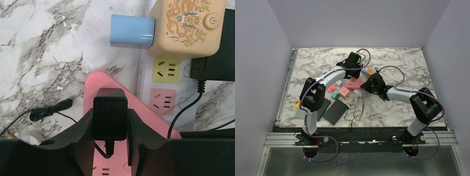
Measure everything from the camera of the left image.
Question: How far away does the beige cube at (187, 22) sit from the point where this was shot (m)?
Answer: 0.136 meters

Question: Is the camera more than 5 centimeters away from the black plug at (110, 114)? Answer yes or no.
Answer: yes

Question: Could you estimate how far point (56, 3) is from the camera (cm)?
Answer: 21.2 centimeters

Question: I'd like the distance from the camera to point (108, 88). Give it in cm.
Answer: 16.7 centimeters

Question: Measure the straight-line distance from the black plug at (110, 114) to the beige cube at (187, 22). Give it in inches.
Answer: 4.0 inches

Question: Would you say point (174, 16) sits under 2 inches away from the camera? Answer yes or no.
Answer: no

